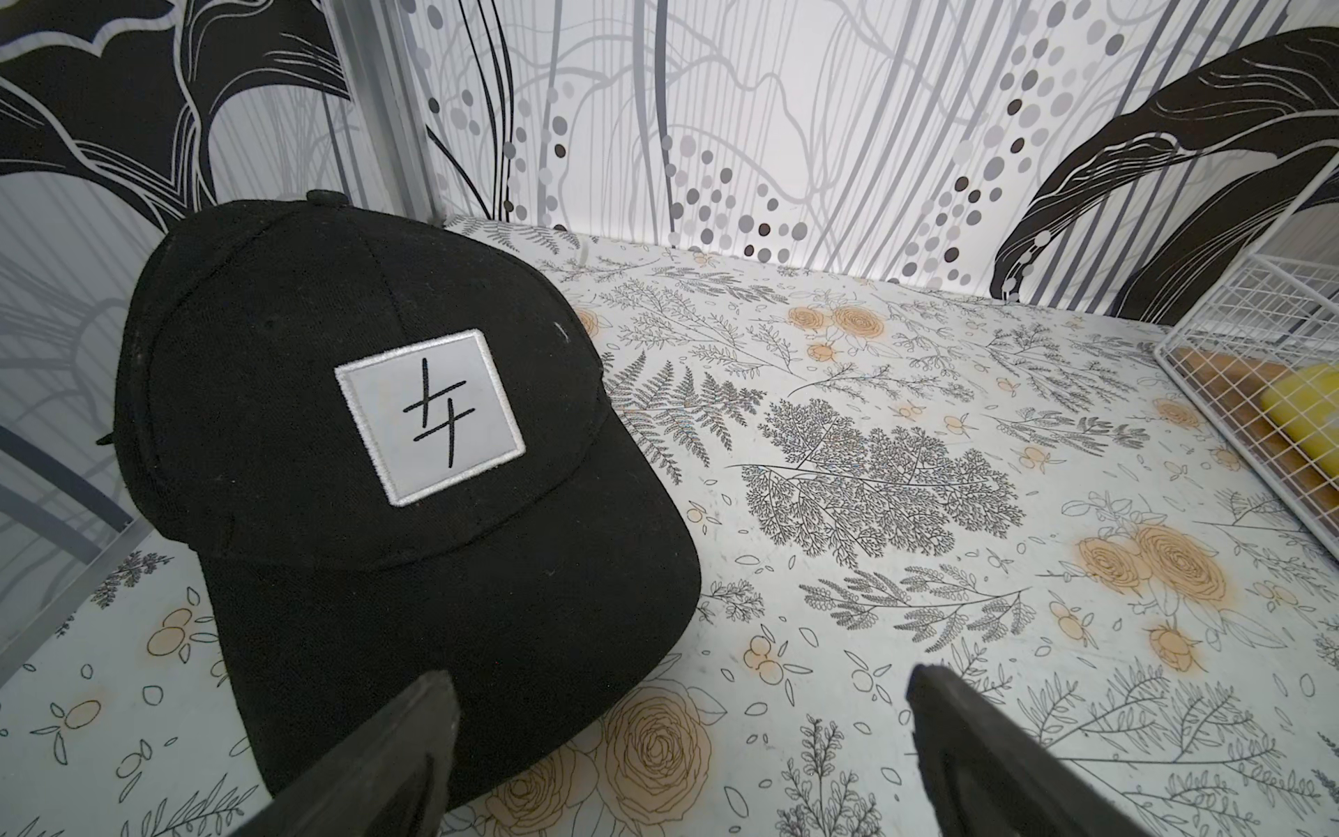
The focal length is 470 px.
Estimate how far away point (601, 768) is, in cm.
15.9
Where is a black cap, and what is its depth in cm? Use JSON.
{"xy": [327, 434], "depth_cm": 15.8}
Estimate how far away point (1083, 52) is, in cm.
33.1
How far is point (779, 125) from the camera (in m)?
0.375
